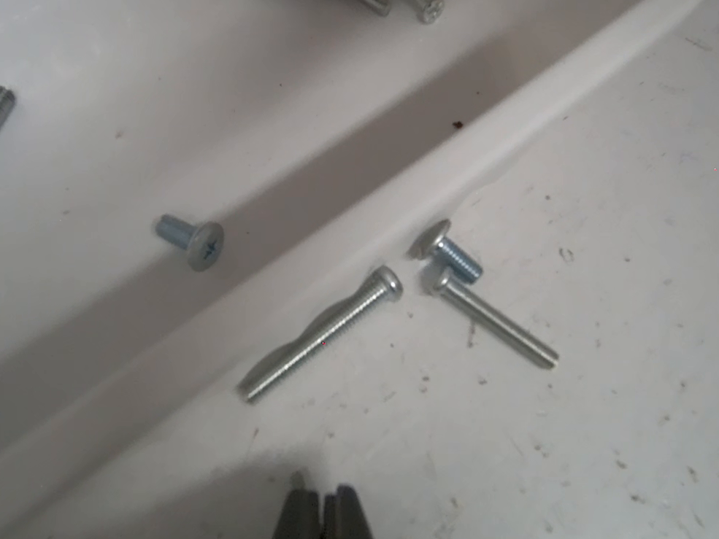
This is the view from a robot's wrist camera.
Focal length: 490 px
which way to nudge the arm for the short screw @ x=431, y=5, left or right Right.
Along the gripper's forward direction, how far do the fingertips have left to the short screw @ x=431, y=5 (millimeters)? 106 millimeters.
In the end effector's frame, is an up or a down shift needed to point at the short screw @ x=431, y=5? Up.
